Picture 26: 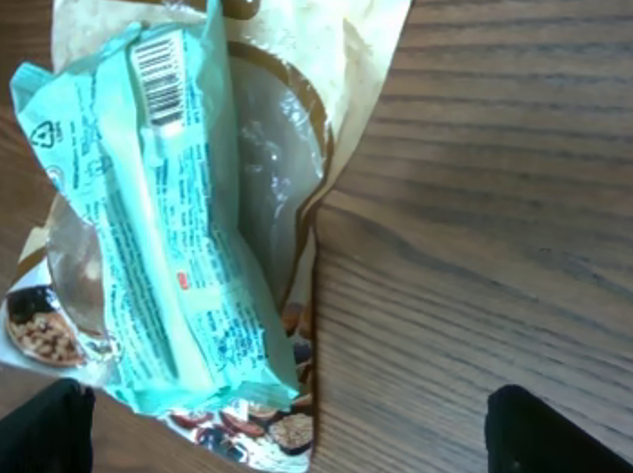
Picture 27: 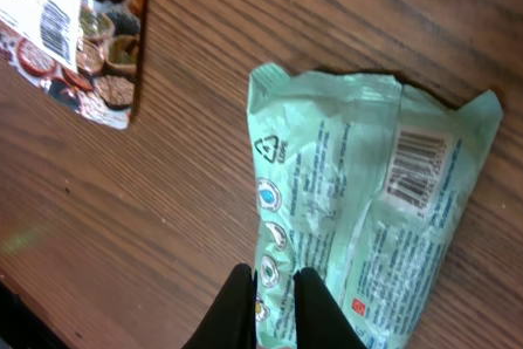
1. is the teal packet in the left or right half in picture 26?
Left
